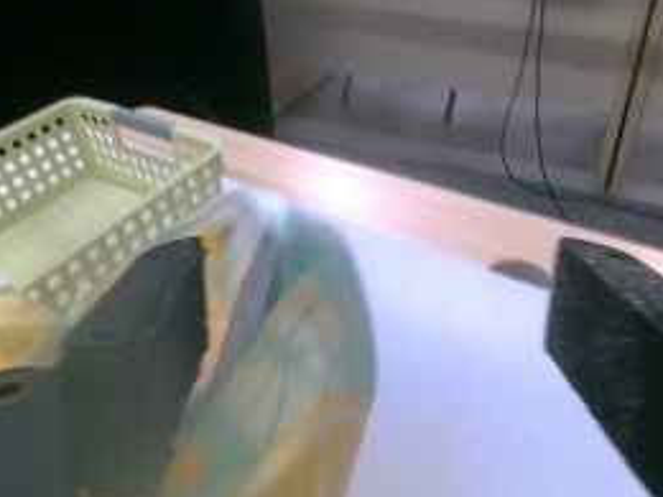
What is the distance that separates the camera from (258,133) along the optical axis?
156.8 cm

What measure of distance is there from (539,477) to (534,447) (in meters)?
0.016

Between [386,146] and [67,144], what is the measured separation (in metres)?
1.399

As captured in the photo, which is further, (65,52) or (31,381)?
(65,52)

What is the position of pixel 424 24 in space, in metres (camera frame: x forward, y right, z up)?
(1.485, 0.251, 0.607)

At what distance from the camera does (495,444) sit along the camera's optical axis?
290mm

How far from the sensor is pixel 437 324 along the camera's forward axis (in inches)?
14.20

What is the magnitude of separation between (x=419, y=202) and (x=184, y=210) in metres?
0.211

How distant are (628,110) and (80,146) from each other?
130.9cm

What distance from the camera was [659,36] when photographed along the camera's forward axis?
122.9 cm

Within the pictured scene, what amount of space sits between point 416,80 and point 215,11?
0.602m

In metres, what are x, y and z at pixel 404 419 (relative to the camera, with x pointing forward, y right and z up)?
(0.309, 0.040, -0.095)

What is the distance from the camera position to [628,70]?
1304mm

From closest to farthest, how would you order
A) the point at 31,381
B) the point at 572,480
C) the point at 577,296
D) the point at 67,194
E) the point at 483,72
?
the point at 31,381 < the point at 577,296 < the point at 572,480 < the point at 67,194 < the point at 483,72

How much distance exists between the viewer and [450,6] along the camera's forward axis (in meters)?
1.416

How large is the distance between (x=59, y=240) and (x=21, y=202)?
0.064 m

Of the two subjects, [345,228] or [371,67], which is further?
[371,67]

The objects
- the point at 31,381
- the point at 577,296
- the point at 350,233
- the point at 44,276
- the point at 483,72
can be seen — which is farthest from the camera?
the point at 483,72

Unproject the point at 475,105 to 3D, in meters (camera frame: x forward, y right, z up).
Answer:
(1.943, 0.507, 0.503)

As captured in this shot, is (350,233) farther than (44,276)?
Yes

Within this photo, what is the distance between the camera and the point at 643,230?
1.411m

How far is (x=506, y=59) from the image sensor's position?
143.5cm

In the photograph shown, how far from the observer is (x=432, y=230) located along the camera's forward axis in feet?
1.550
